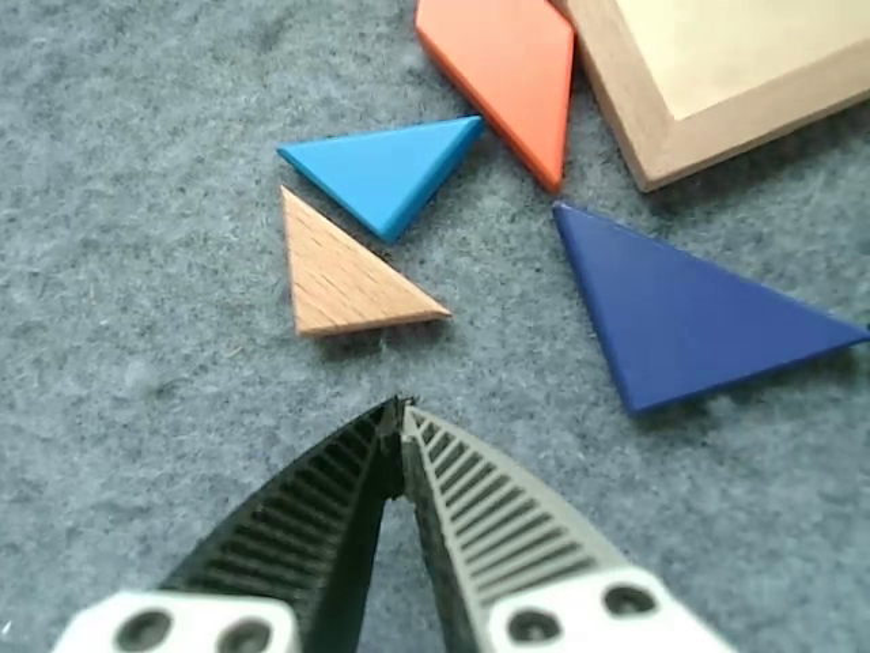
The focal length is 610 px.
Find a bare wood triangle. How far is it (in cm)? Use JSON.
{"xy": [341, 272], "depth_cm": 13.4}
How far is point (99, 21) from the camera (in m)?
0.161
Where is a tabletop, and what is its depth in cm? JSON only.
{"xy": [124, 342], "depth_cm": 15.1}
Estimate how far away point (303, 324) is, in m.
0.135
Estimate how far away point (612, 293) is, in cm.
12.5
